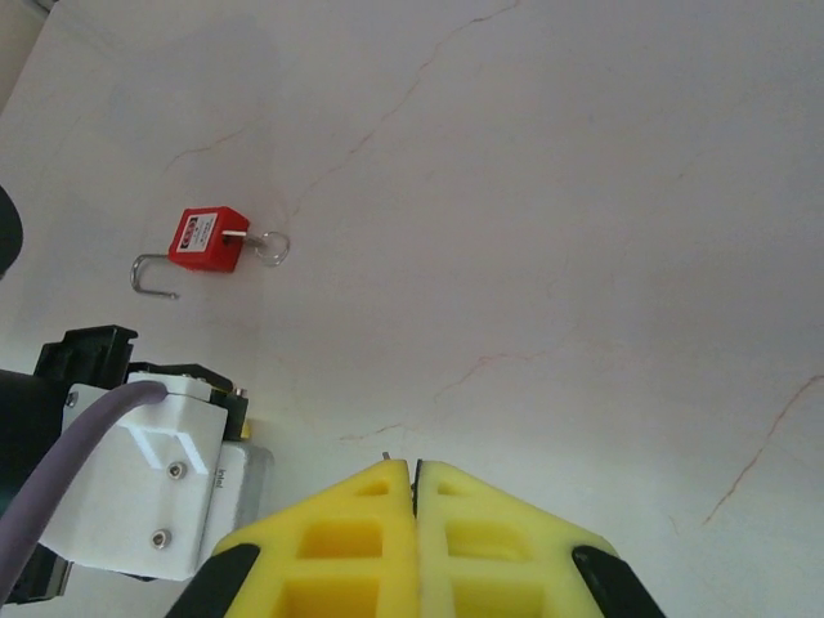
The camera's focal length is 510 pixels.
Annotating this image, I draw a line starting at the key seen at (x=236, y=234) and ending at the gripper. Does it head left or right?
Answer:
Right
Would the red padlock seen at (x=206, y=241) have to move rightward in the picture to reach its centre?
Answer:
Yes
The key seen at (x=236, y=234) lands on which side, left or right, if the image is flipped top-to-bottom?
Answer:
Left
